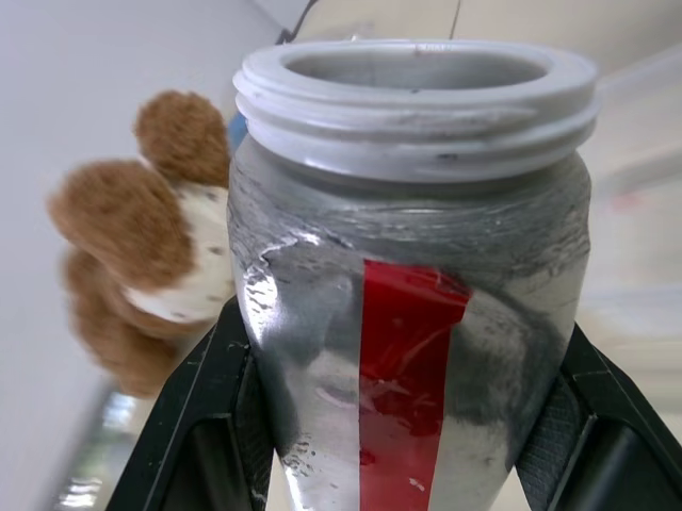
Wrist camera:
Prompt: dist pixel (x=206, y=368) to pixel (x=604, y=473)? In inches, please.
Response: Somewhere around 2.4in.

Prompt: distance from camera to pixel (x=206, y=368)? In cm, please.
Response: It's about 6.4cm away.

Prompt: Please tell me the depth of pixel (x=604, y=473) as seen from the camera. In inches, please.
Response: Approximately 2.3in.

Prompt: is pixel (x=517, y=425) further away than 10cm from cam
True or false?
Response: false

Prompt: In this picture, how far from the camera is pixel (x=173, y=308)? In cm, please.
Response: The camera is 27.2cm from pixel (x=173, y=308).

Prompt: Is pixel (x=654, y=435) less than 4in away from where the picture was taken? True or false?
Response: true

